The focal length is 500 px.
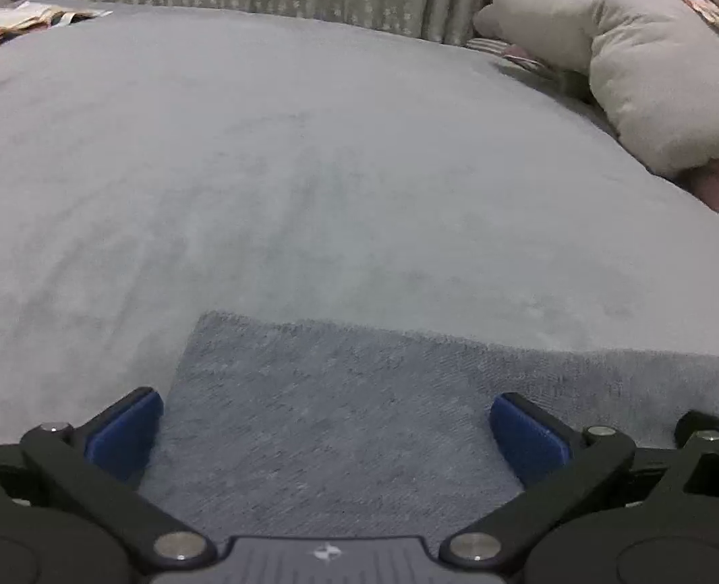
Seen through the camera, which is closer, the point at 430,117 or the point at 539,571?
the point at 539,571

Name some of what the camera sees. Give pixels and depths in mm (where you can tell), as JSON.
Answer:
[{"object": "folded grey cloth", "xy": [322, 419]}, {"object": "bed", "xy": [254, 149], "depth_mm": 333}]

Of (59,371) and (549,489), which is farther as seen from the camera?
(59,371)

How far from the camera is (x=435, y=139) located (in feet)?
1.436

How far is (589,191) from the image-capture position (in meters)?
0.419

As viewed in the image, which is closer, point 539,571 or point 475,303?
point 539,571

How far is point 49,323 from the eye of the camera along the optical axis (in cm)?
15.9

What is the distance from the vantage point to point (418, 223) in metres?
0.284

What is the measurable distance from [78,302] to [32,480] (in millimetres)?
113

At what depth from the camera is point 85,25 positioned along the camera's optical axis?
806 millimetres

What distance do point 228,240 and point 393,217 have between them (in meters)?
0.100

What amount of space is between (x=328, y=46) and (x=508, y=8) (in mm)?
458

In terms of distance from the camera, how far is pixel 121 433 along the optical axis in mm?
105

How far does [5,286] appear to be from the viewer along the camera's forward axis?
0.553 feet

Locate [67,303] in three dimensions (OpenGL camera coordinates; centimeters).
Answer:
(-11.2, -0.5, -17.0)

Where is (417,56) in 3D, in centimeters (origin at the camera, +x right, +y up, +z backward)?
(11.7, 45.4, -89.5)

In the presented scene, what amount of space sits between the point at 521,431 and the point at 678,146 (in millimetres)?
591

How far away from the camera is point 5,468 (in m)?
0.073
